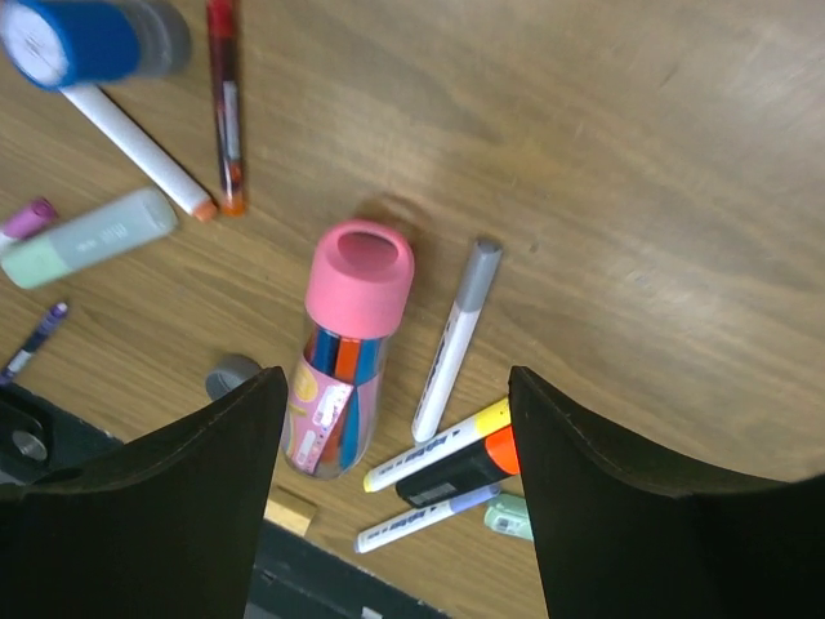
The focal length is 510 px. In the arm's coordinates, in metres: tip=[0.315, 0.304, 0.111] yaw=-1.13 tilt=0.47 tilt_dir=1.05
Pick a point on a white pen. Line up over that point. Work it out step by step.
White pen: pixel (485, 258)
Going straight down, the gripper lands at: (458, 263)
Error right in the image ~ 0.012 m
Error up in the image ~ 0.007 m
Image right, in the arm's axes = (cos(yaw), sin(yaw)) = (cos(-1.13), sin(-1.13)) = (0.427, -0.904)
Image up, in the arm's axes = (-sin(yaw), cos(yaw)) = (0.904, 0.427)
Move = error right * image right + error up * image up = 0.012 * (0.427, -0.904) + 0.007 * (0.904, 0.427) = (0.011, -0.008) m
New position = tip + move = (0.315, 0.304) + (0.011, -0.008) = (0.326, 0.296) m
Length of the move = sqrt(0.011**2 + (-0.008)**2) = 0.014 m
Lined up already (within 0.02 m)? 0.014 < 0.02, so yes
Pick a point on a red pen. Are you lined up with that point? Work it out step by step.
Red pen: pixel (222, 22)
Going straight down, the gripper lands at: (458, 263)
Error right in the image ~ -0.092 m
Error up in the image ~ 0.095 m
Image right, in the arm's axes = (cos(yaw), sin(yaw)) = (cos(-1.13), sin(-1.13)) = (0.427, -0.904)
Image up, in the arm's axes = (-sin(yaw), cos(yaw)) = (0.904, 0.427)
Move = error right * image right + error up * image up = -0.092 * (0.427, -0.904) + 0.095 * (0.904, 0.427) = (0.047, 0.124) m
New position = tip + move = (0.315, 0.304) + (0.047, 0.124) = (0.362, 0.428) m
Length of the move = sqrt(0.047**2 + 0.124**2) = 0.133 m
Lined up (within 0.02 m)? 0.133 >= 0.02, so no
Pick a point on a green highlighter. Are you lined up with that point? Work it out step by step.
Green highlighter: pixel (505, 516)
Going straight down, the gripper lands at: (458, 263)
Error right in the image ~ 0.032 m
Error up in the image ~ -0.147 m
Image right, in the arm's axes = (cos(yaw), sin(yaw)) = (cos(-1.13), sin(-1.13)) = (0.427, -0.904)
Image up, in the arm's axes = (-sin(yaw), cos(yaw)) = (0.904, 0.427)
Move = error right * image right + error up * image up = 0.032 * (0.427, -0.904) + (-0.147) * (0.904, 0.427) = (-0.119, -0.092) m
New position = tip + move = (0.315, 0.304) + (-0.119, -0.092) = (0.196, 0.212) m
Length of the move = sqrt((-0.119)**2 + (-0.092)**2) = 0.150 m
Lined up (within 0.02 m)? 0.150 >= 0.02, so no
